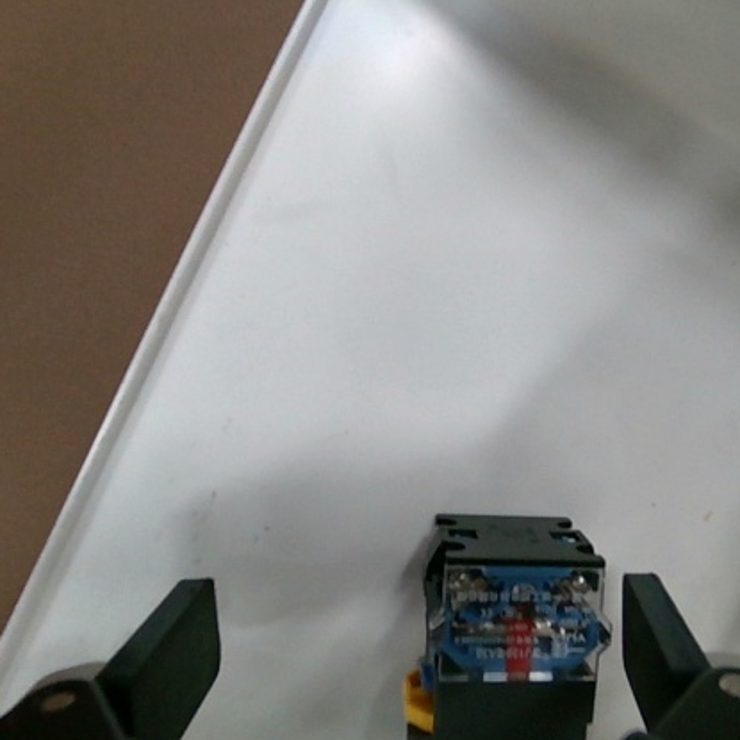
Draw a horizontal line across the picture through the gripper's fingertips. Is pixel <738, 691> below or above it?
below
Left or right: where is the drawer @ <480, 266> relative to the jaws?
right
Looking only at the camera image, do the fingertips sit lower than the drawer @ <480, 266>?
yes
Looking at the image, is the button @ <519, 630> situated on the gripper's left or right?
right
